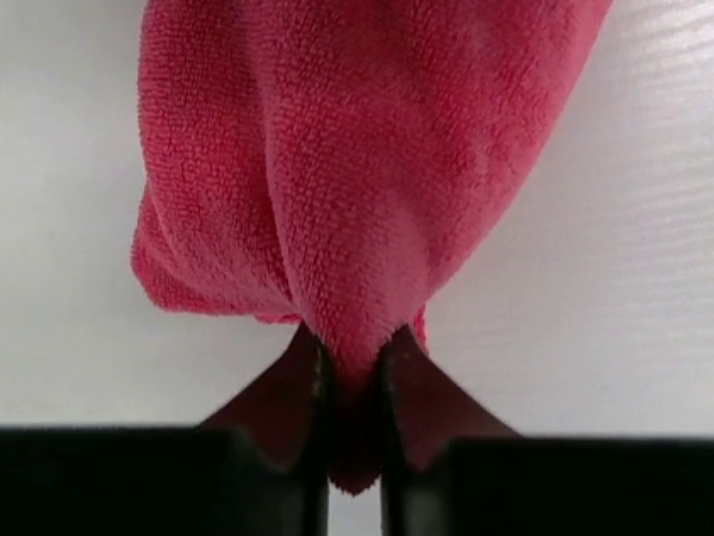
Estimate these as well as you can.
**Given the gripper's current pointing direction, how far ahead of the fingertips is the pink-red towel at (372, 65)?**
Approx. 0.012 meters.

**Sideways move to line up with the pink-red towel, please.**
Right by 0.004 meters.

